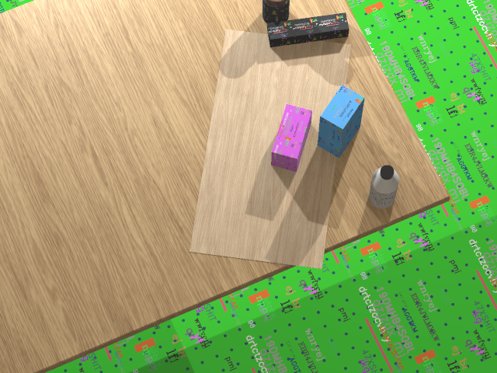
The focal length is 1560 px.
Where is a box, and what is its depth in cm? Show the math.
Pixel: (307, 29)
Edges: (267, 35), (347, 24)
Apparent span = √((347 - 267)² + (35 - 24)²) = 81 px
True span ≈ 18.8 cm
Depth = focal length × true span / apparent span = 1560 × 18.8 / 81 = 362.1 cm
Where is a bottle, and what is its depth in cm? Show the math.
Pixel: (384, 186)
Edges: (371, 183), (396, 189)
Apparent span = √((396 - 371)² + (189 - 183)²) = 26 px
True span ≈ 5.6 cm
Depth = focal length × true span / apparent span = 1560 × 5.6 / 26 = 336.0 cm
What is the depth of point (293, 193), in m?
3.55
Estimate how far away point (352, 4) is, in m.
4.64
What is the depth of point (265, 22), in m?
3.71
